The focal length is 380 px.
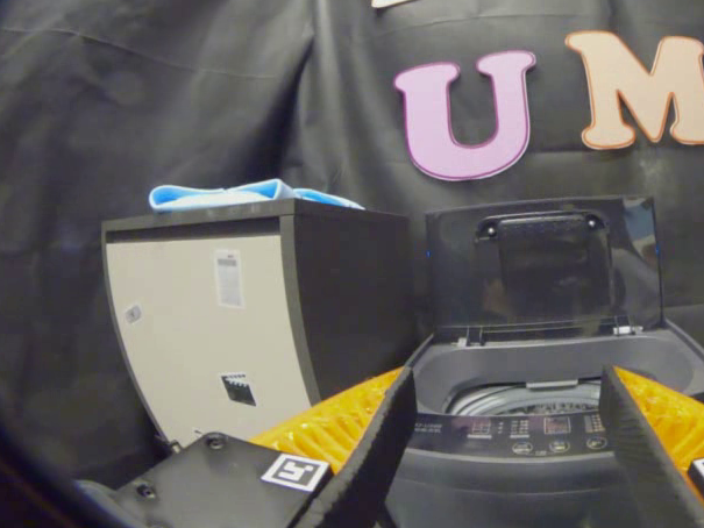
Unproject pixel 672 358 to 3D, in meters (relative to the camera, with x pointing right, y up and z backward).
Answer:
(0.384, -0.157, -0.345)

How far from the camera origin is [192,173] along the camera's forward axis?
0.730 m

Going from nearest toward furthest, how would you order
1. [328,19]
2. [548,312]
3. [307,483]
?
[307,483]
[548,312]
[328,19]

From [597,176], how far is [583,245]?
10.48 inches

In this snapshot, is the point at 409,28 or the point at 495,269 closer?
the point at 495,269

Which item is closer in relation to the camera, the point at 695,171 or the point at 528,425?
the point at 528,425

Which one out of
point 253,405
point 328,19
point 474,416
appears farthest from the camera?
point 328,19

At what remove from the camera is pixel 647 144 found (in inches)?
21.66

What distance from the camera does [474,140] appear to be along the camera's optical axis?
734 millimetres

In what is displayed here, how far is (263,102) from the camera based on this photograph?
0.833 metres

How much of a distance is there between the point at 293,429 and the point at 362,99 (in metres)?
0.898

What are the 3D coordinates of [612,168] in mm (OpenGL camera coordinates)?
(499, 218, -596)

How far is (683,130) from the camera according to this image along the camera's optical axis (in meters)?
0.504

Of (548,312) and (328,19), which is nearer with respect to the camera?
(548,312)

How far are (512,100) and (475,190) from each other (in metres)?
0.235

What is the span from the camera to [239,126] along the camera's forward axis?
802mm

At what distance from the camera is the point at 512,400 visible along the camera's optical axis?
498 millimetres

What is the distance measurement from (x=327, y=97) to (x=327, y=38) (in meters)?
0.203

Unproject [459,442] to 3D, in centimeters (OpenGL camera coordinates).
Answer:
(7.8, -18.6, -30.2)

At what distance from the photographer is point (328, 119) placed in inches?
34.99

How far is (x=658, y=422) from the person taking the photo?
0.254 feet

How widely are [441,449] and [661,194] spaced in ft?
2.259

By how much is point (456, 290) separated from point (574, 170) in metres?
0.382
